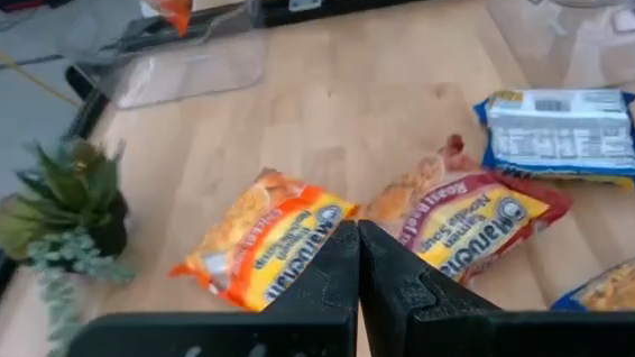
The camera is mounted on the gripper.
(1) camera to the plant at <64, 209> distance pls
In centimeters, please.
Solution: approximately 30.0 centimeters
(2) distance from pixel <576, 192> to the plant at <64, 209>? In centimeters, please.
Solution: approximately 43.5 centimeters
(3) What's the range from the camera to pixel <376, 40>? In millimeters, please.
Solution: approximately 511 millimeters
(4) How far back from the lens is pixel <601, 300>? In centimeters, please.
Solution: approximately 23.0 centimeters
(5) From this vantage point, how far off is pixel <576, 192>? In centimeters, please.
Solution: approximately 31.0 centimeters
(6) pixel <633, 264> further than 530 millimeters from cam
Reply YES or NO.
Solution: NO
